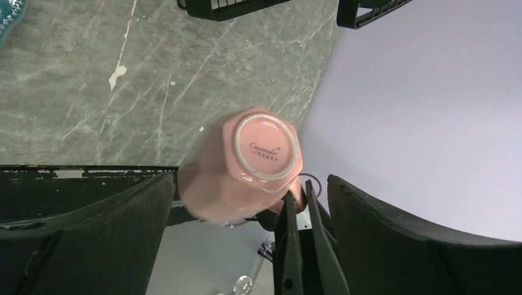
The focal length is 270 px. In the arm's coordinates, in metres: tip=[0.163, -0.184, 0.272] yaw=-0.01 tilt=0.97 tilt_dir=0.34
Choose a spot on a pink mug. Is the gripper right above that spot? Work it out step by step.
Pink mug: pixel (238, 177)
Going straight down, the gripper lands at: (53, 80)
Gap right in the image ≈ 0.003 m
Gap up in the image ≈ -0.007 m
Image right, in the arm's axes = (cos(yaw), sin(yaw)) = (cos(-0.01), sin(-0.01)) = (1.000, -0.010)
Image up, in the arm's axes = (-sin(yaw), cos(yaw)) = (0.010, 1.000)
Move = gap right * image right + gap up * image up = 0.003 * (1.000, -0.010) + (-0.007) * (0.010, 1.000) = (0.003, -0.007) m
Target = tip + move = (0.163, -0.184) + (0.003, -0.007) = (0.166, -0.191) m
Length of the move = sqrt(0.003^2 + (-0.007)^2) = 0.008 m
Lined up (within 0.02 m)? 0.008 < 0.02, so yes
